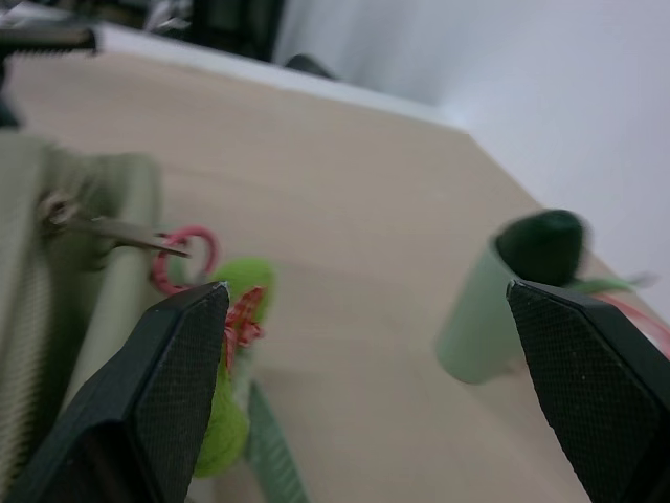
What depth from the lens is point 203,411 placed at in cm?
8.4

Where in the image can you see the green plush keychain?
[221, 431]

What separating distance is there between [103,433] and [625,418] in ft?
0.26

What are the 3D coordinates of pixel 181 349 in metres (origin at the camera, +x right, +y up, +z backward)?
(-0.026, -0.017, -0.072)

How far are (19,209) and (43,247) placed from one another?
0.036 ft

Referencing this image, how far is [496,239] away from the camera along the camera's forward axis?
0.28m

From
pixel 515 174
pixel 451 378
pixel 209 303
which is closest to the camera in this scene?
pixel 209 303

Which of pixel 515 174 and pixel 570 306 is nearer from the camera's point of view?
pixel 570 306

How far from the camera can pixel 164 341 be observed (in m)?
0.07

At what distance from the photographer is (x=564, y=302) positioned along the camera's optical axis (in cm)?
8.1

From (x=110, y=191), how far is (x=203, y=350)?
0.284 ft

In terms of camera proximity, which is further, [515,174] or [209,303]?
[515,174]

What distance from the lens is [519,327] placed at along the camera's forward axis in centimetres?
10.0

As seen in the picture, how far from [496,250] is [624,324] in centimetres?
20.6

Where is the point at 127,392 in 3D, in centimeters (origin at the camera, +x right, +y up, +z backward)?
(-2.9, -2.0, -5.9)

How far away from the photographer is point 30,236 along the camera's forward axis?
0.10 meters

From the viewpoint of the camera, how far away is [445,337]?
0.30 metres

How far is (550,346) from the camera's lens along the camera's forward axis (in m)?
0.09
